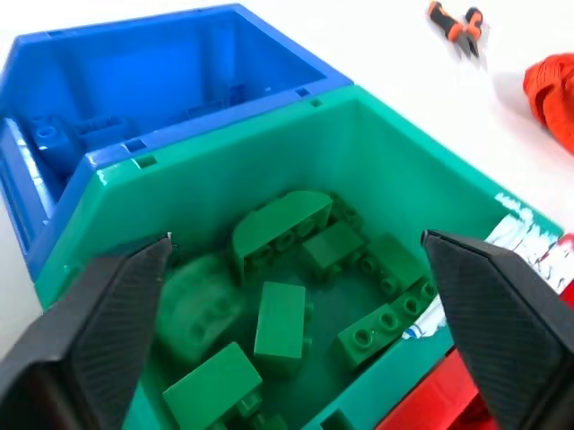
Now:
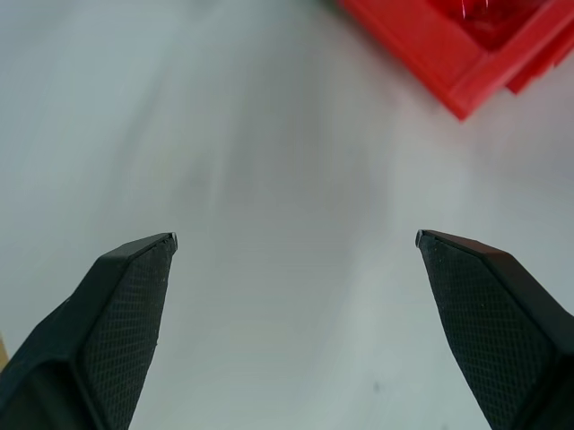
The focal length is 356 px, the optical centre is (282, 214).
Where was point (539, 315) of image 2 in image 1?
on the gripper
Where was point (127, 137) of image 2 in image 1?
out of view
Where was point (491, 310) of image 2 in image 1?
on the gripper
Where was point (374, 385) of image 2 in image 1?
out of view
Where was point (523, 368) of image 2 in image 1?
on the gripper
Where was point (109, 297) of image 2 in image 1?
on the gripper
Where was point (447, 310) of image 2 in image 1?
on the gripper
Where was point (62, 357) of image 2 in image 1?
on the gripper
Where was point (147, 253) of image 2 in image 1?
on the gripper
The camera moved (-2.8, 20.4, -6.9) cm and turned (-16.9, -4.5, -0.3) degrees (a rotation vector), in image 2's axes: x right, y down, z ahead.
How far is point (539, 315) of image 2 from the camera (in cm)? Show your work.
Same point in image 1: it moves with the camera, so can't triangulate
Depth by eye ~ 6.0 cm
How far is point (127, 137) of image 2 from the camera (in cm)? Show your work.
Same point in image 1: out of view, so can't triangulate
Depth by eye ~ 20.9 cm
